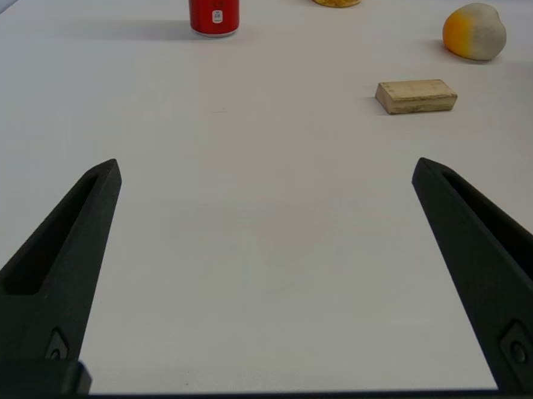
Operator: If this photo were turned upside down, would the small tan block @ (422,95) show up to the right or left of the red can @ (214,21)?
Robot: left
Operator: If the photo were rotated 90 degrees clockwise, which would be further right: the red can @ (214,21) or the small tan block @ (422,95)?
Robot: the red can
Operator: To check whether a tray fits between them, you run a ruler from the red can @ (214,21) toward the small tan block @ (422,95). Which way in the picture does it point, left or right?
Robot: right
